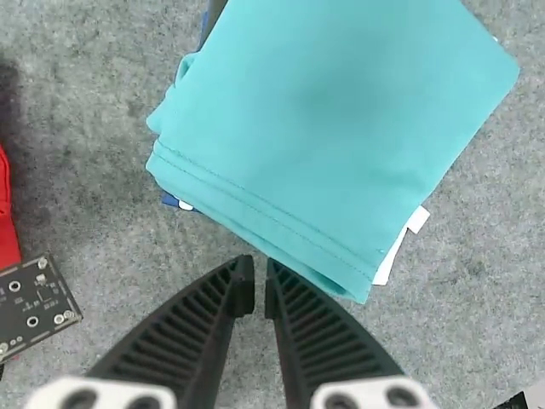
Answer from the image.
**Tell me the distance from the viewpoint to pixel (352, 356).**
9.0 cm

**Give the depth of pixel (353, 211) relative to the camera.**
19.9 cm

**Can you estimate how far the teal shirt near (341, 111) is from pixel (528, 273)?**
21.7 cm

**Which lies at a shorter distance from the camera: pixel (278, 293) or the teal shirt near (341, 111)?**
pixel (278, 293)

**Not the pixel distance, the real one: how far is pixel (278, 293) from pixel (492, 49)?**
17.5 cm

**how far apart pixel (352, 356) and pixel (353, 211)**
11.6 cm

